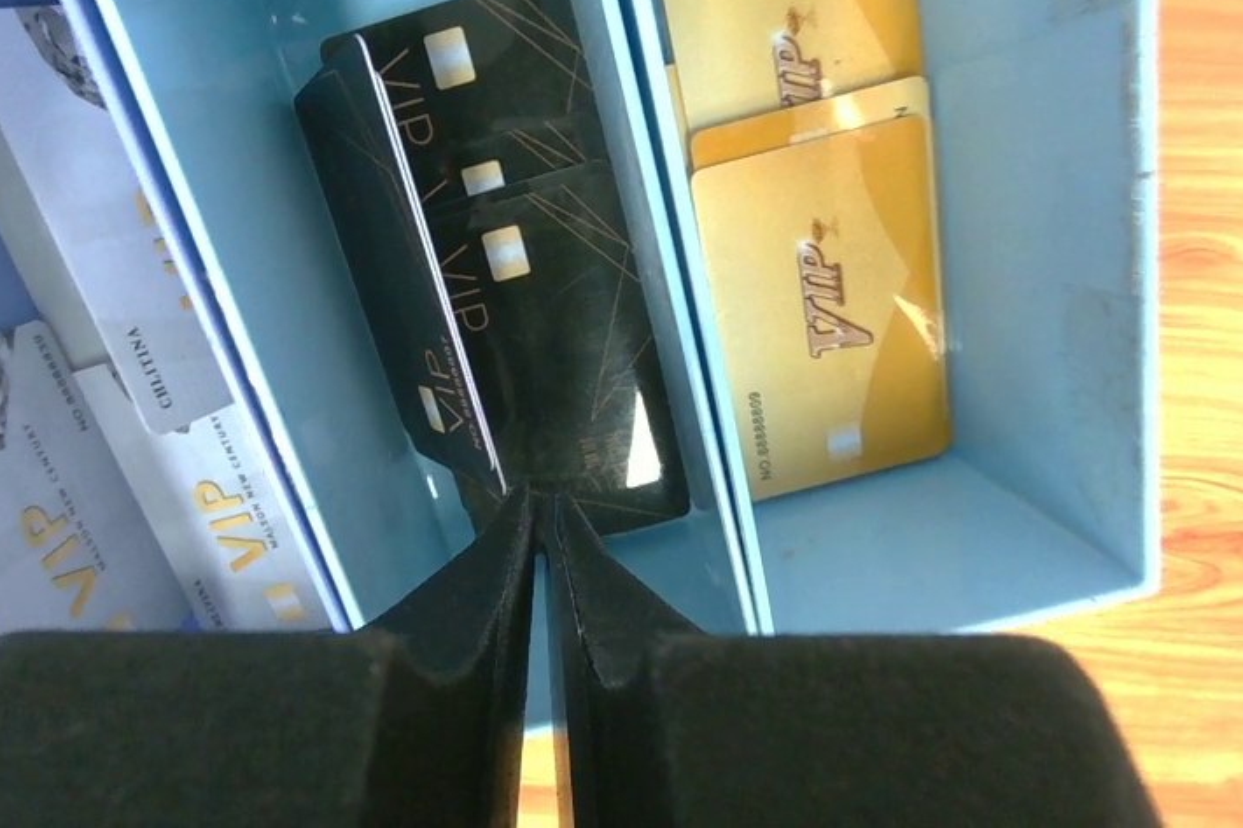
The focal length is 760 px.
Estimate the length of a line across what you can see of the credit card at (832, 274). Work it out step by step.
Actual size ≈ 8.4 cm
Edges: (807, 142), (871, 470)
Size in the image = √((871 − 807)² + (470 − 142)²) = 334 px
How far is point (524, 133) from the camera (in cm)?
16.1
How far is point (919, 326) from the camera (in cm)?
18.3
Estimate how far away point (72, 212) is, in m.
0.15
